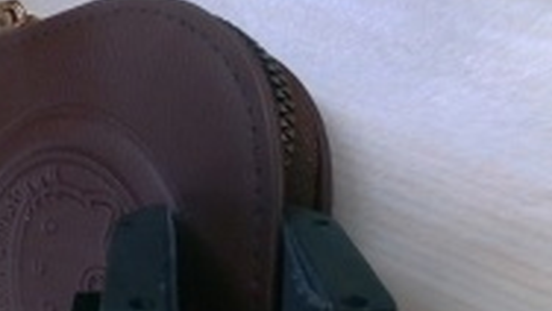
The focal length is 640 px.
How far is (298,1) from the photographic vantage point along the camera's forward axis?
0.475 feet

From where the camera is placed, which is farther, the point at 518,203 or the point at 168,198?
the point at 518,203

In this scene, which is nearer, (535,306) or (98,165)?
(98,165)

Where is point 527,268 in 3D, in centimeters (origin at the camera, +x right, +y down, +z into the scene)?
(4.7, 2.2, 12.9)

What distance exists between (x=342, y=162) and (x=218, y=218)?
0.175 ft

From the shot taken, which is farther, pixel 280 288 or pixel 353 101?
pixel 353 101

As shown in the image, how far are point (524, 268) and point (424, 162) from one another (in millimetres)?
27

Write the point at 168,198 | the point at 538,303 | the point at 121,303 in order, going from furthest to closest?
the point at 538,303 > the point at 168,198 > the point at 121,303

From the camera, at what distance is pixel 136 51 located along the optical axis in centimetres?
10.0

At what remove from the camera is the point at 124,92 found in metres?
0.102

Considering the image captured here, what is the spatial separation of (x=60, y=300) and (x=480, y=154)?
85 millimetres

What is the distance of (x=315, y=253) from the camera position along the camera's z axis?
0.084 m

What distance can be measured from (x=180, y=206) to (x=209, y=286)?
0.013 meters

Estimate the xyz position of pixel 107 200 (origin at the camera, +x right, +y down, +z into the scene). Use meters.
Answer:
(-0.028, 0.007, 0.102)

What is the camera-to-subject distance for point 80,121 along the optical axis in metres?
0.108

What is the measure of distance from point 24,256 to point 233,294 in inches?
1.92

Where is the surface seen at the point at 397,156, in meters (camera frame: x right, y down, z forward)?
(0.024, 0.001, 0.137)

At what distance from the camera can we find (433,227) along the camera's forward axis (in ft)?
0.440

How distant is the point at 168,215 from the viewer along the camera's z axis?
0.093m

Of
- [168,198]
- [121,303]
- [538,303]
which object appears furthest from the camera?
[538,303]

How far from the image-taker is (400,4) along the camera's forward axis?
139 mm

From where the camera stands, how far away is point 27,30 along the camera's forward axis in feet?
0.396

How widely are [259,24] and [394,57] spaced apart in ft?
0.099
